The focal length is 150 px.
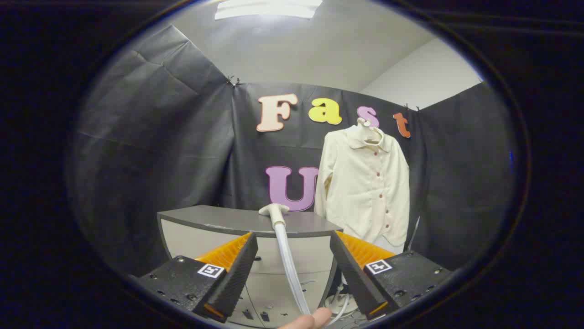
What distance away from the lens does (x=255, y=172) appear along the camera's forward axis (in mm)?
844

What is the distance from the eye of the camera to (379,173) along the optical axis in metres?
0.531

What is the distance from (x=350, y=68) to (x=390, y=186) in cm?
223.0

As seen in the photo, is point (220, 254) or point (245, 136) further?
point (245, 136)

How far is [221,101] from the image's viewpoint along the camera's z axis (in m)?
0.759

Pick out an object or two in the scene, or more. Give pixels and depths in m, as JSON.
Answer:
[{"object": "cream button-up shirt", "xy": [365, 187], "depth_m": 0.512}]

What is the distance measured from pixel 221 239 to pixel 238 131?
71.4 centimetres

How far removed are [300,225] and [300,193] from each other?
456 millimetres

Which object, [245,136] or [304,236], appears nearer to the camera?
[304,236]

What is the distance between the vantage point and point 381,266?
6.2 centimetres

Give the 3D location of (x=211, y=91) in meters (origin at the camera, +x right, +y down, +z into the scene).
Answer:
(-0.491, -0.532, 0.654)

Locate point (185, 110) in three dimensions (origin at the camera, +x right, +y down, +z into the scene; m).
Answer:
(-0.519, -0.324, 0.511)

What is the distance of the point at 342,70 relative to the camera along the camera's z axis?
1.710 m

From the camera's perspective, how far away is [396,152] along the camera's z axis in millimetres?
573

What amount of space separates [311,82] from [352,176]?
7.197 ft

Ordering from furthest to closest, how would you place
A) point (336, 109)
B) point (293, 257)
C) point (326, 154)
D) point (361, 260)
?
point (336, 109), point (326, 154), point (293, 257), point (361, 260)

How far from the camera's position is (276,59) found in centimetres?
148.2

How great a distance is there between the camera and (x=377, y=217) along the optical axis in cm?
48.2
